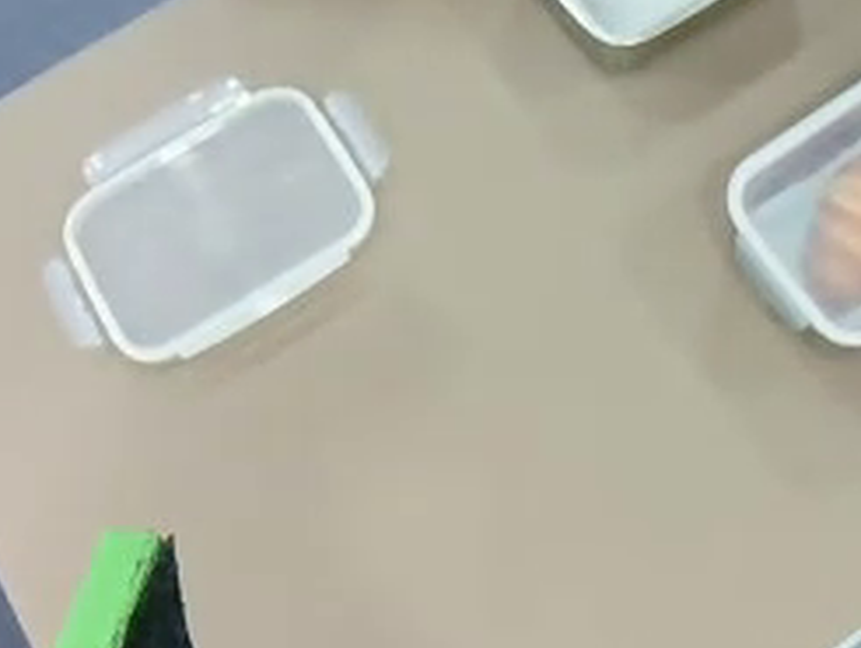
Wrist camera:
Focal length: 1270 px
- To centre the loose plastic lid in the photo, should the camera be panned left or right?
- left
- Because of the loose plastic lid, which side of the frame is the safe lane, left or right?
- right
